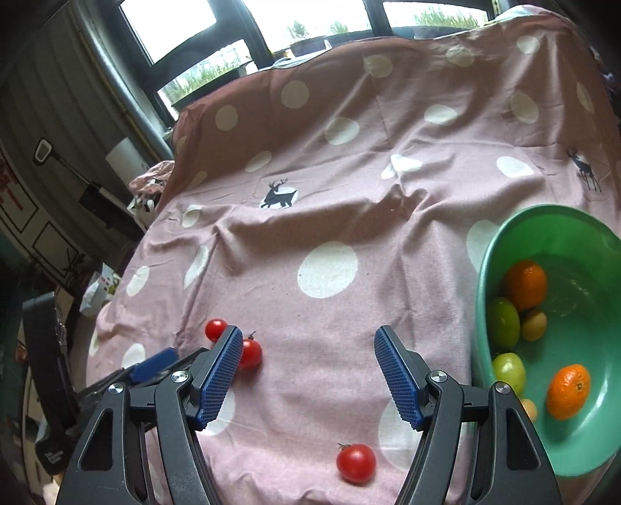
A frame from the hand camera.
Comparing the green bowl located at column 484, row 272 and point column 477, row 234, the more distant object is point column 477, row 234.
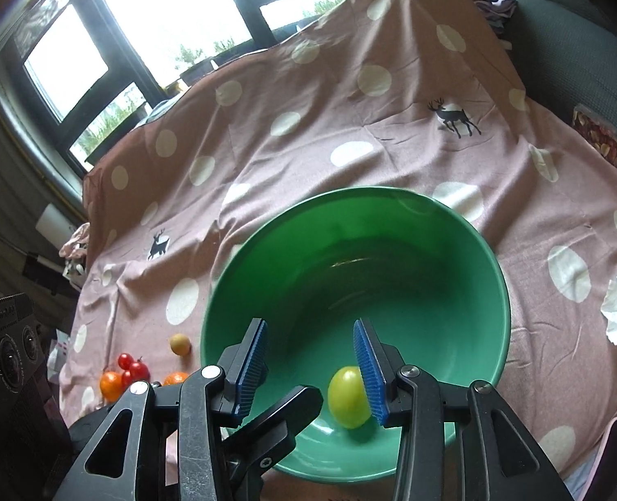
Comparing the green bowl located at column 494, row 265 and the pink dotted cloth located at column 314, row 114, the more distant object is the pink dotted cloth.
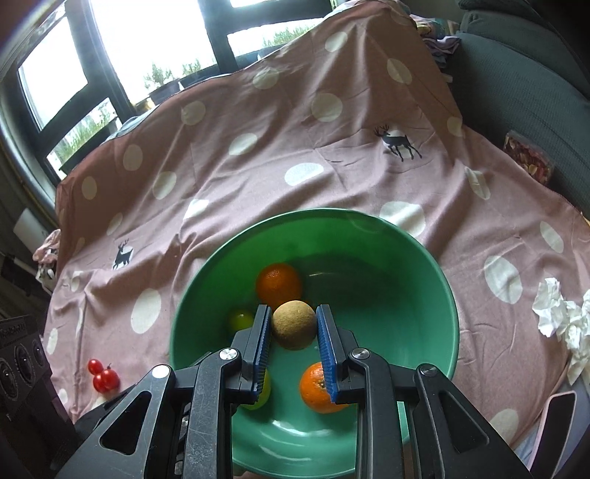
Comparing point column 465, row 369 and the pink cloth located at column 295, row 155, the more distant object is the pink cloth located at column 295, row 155.
